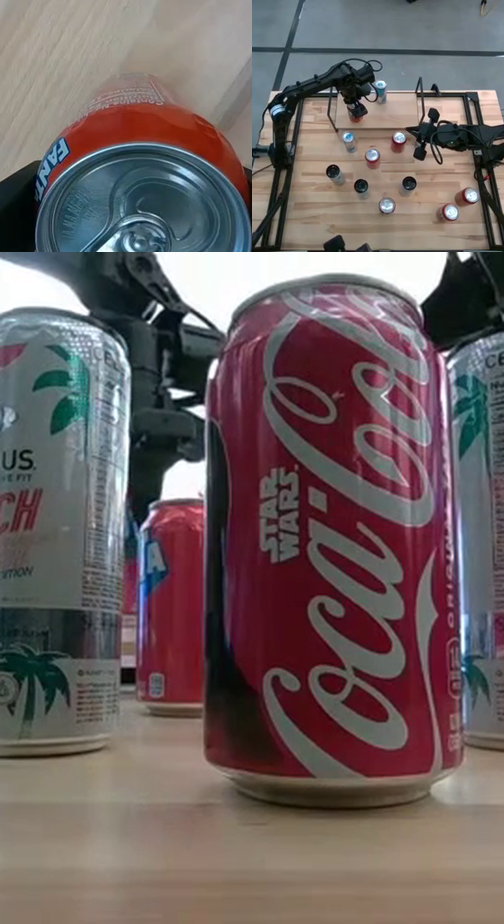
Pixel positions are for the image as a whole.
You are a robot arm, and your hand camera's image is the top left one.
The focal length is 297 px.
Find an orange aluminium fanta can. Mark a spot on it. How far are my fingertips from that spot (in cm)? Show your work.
Where the fingertips would meet: at (135, 174), depth ≈ 11.0 cm
Orange aluminium fanta can: at (143, 194), depth ≈ 7.4 cm
Ahead = object depth - fingertip depth = 7.4 - 11.0 = -3.6 cm
Right of the fingertips ≈ -0.1 cm
Down from the fingertips ≈ -0.1 cm
Total distance = √(ahead² + right² + down²) = √((-3.6)² + (-0.1)² + (-0.1)²) = 3.6 cm
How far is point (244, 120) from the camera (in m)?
0.251
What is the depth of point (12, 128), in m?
0.212
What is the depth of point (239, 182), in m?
0.076
